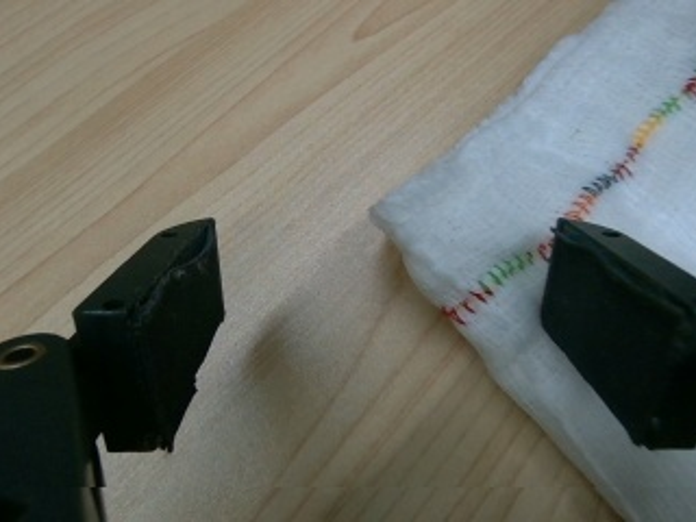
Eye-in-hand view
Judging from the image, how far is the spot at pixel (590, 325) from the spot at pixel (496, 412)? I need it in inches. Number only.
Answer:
1.4
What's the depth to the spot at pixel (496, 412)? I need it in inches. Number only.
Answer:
4.1
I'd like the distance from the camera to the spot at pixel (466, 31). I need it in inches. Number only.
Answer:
5.8
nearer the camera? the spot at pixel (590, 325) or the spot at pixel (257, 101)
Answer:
spot at pixel (590, 325)
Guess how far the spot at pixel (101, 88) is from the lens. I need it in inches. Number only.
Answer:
6.0
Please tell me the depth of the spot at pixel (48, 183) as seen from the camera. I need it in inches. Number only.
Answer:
5.5
